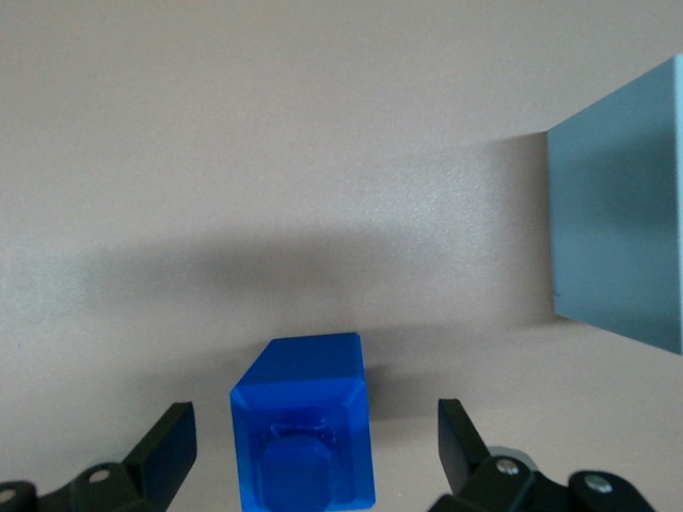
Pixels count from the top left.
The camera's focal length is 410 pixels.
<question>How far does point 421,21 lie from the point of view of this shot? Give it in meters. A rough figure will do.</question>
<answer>Its depth is about 0.20 m.</answer>
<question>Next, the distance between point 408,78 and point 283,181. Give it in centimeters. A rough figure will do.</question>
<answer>Looks like 8 cm.</answer>
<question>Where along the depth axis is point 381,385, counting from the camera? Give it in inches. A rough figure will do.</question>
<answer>Somewhere near 8 in.</answer>
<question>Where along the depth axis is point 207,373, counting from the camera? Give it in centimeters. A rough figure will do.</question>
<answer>Roughly 20 cm.</answer>
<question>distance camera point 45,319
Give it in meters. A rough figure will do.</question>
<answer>0.20 m.</answer>
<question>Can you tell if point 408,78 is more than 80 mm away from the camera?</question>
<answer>Yes.</answer>
